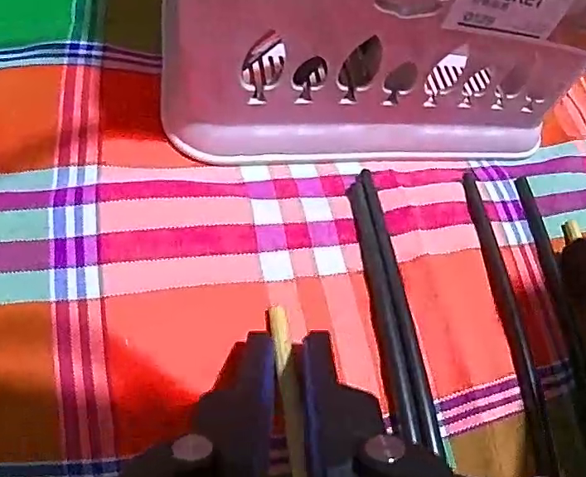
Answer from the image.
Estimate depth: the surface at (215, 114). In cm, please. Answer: Approximately 14.3 cm.
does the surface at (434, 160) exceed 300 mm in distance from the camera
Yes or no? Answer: no
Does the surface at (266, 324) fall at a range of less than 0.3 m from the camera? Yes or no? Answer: yes
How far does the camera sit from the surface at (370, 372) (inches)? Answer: The depth is 5.1 in.
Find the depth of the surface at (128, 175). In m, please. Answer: Approximately 0.142 m.
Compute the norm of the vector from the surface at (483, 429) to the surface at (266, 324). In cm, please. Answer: approx 6.6 cm
